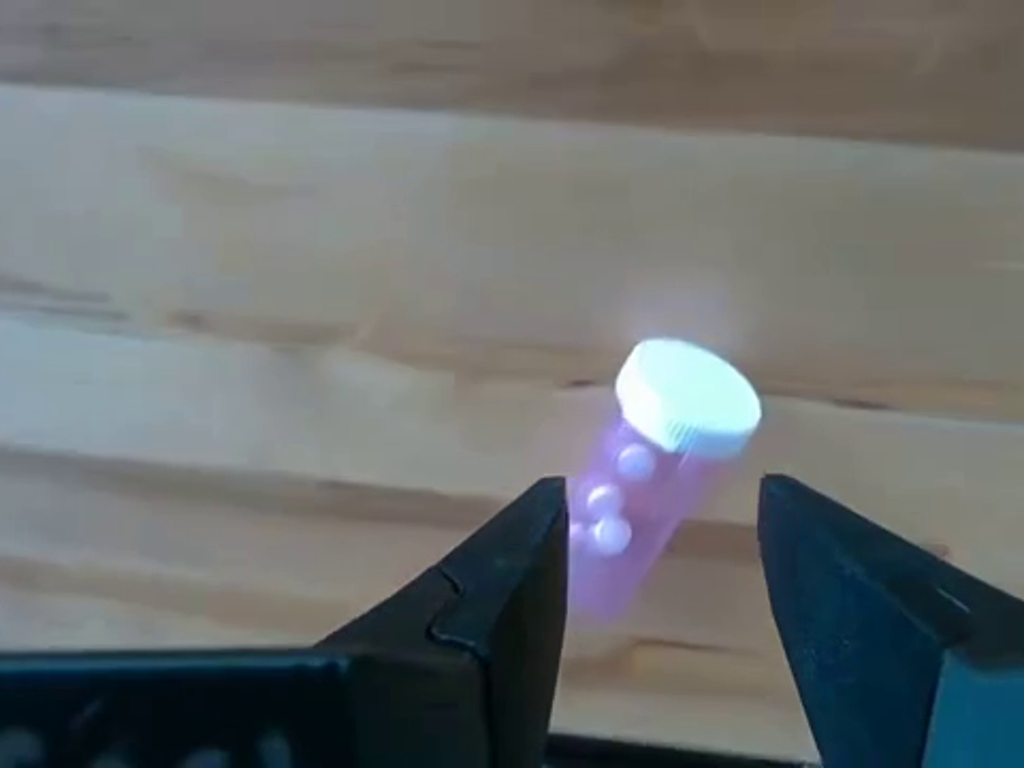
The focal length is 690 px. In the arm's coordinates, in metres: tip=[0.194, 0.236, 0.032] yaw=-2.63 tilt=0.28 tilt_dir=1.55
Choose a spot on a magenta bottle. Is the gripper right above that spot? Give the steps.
Magenta bottle: pixel (647, 481)
Where the gripper would land: (688, 377)
Error right in the picture ~ -0.006 m
Error up in the picture ~ -0.025 m
Picture right, in the arm's axes = (cos(yaw), sin(yaw)) = (cos(-2.63), sin(-2.63)) = (-0.872, -0.490)
Picture up, in the arm's axes = (-sin(yaw), cos(yaw)) = (0.490, -0.872)
Move = error right * picture right + error up * picture up = -0.006 * (-0.872, -0.490) + (-0.025) * (0.490, -0.872) = (-0.007, 0.025) m
Goal = tip + move = (0.194, 0.236) + (-0.007, 0.025) = (0.187, 0.261) m
Length of the move = sqrt((-0.007)**2 + 0.025**2) = 0.026 m
Lined up (within 0.02 m)? 0.026 >= 0.02, so no
